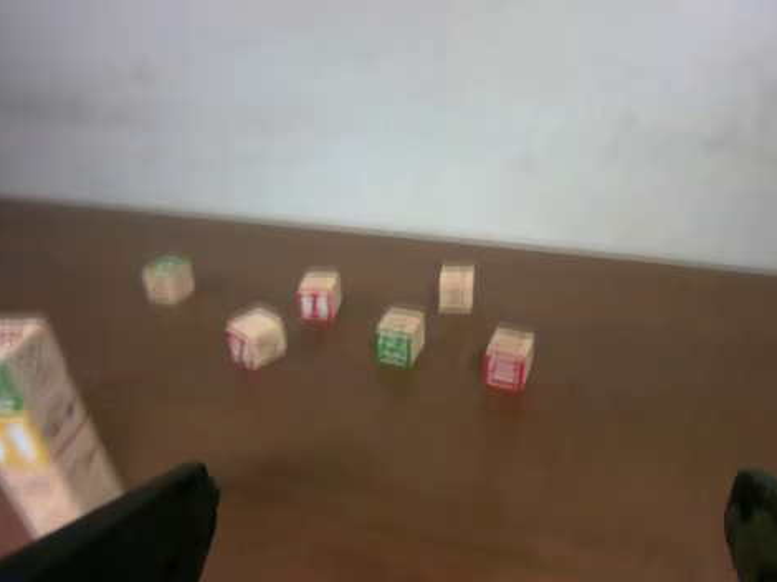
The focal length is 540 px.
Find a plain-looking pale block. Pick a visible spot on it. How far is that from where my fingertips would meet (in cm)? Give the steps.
Where the fingertips would meet: at (467, 493), depth ≈ 9.5 cm
Plain-looking pale block: at (253, 328), depth ≈ 41.4 cm
Forward = object depth - fingertip depth = 41.4 - 9.5 = 31.9 cm
Right of the fingertips ≈ -16.5 cm
Down from the fingertips ≈ -1.0 cm
Straight-line distance = sqrt(forward^2 + right^2 + down^2) = sqrt(31.9^2 + (-16.5)^2 + (-1.0)^2) = 35.9 cm
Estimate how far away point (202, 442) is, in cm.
34.7
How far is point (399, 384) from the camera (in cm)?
40.5
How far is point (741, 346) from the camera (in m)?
0.459
